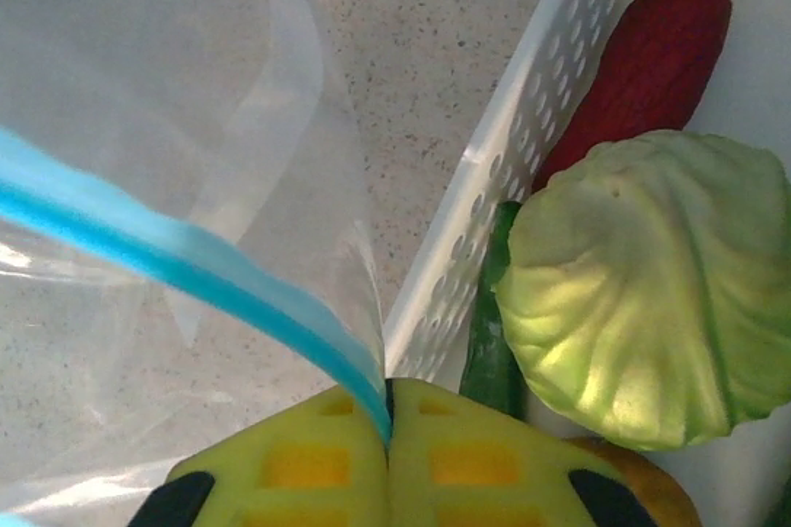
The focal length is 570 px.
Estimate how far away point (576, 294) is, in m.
0.152
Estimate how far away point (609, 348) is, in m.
0.149
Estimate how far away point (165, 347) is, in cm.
29.9
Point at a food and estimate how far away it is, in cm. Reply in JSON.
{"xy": [672, 287], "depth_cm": 14.1}
